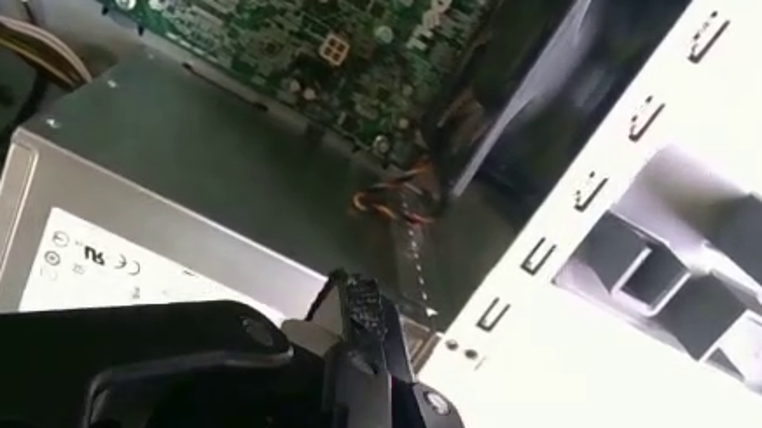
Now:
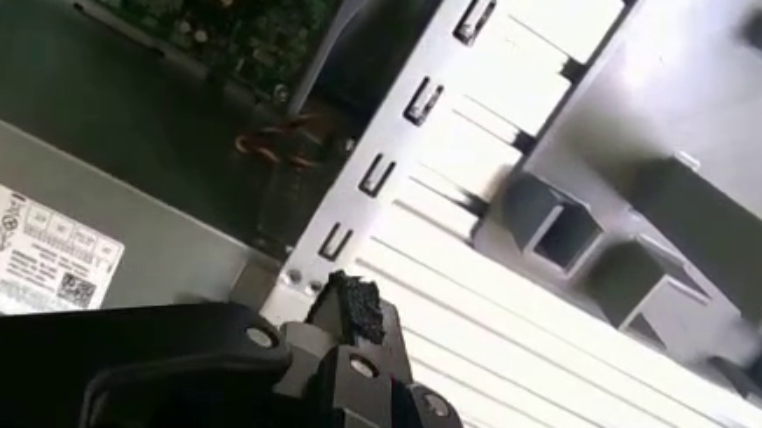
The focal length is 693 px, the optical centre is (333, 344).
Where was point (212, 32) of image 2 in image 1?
[318, 89]
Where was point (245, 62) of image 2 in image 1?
[347, 115]
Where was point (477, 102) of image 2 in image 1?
hidden
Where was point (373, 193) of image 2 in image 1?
[532, 271]
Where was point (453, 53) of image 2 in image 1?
[620, 148]
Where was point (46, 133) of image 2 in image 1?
[216, 214]
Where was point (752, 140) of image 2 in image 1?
out of view
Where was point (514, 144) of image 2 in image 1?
hidden
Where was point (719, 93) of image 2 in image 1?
out of view
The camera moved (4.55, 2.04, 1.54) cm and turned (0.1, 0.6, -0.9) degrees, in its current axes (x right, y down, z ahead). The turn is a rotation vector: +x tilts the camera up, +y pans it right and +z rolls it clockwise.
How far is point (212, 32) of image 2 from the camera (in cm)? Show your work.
Same point in image 1: (318, 89)
Lens distortion: small
With the camera's turn undone = (318, 89) rotated by (-0.1, -0.6, 0.9) degrees = (315, 90)
Disparity in x = 315 − 212 = 103 px
Pixels from centre = 315 − 333 = -18 px
Depth = (focal length × move right − pixels from centre × move ahead) ÷ disparity = (693 × 4.55 − (-18) × 1.54) ÷ 103 = (3153.15 − (-27.72)) ÷ 103 = 3180.87 ÷ 103 = 30.9 cm
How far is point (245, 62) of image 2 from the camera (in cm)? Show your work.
Same point in image 1: (347, 115)
Lens distortion: small
With the camera's turn undone = (347, 115) rotated by (-0.1, -0.6, 0.9) degrees = (343, 117)
Disparity in x = 343 − 245 = 98 px
Pixels from centre = 343 − 333 = 10 px
Depth = (focal length × move right − pixels from centre × move ahead) ÷ disparity = (693 × 4.55 − 10 × 1.54) ÷ 98 = (3153.15 − 15.4) ÷ 98 = 3137.75 ÷ 98 = 32.0 cm
